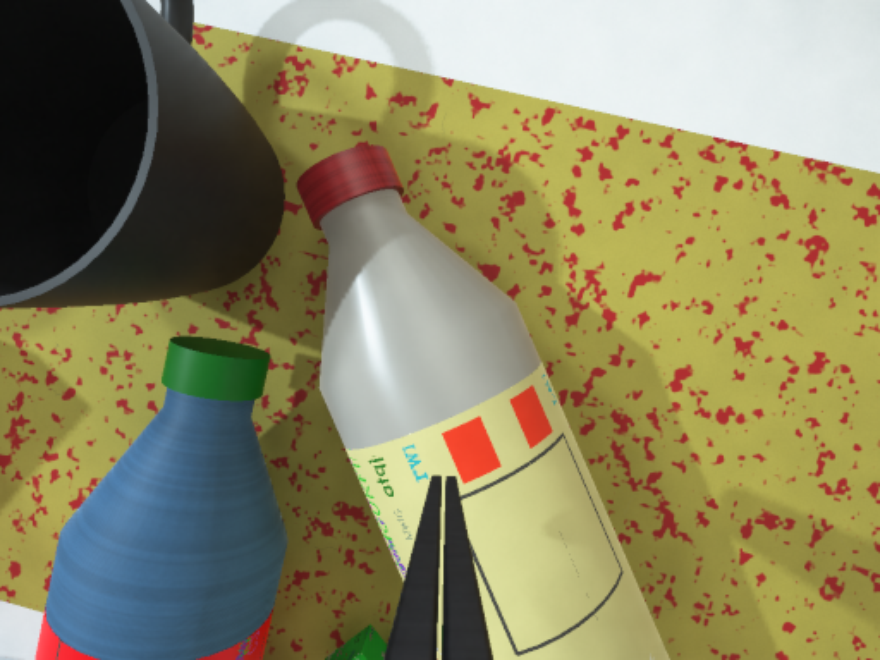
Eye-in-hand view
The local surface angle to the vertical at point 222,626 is 37 deg.
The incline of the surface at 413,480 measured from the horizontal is 21 deg.
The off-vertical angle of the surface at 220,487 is 38 deg.
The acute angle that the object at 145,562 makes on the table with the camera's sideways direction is 77 deg.
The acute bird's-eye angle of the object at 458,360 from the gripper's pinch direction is 65 deg.
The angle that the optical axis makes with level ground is 85 deg.
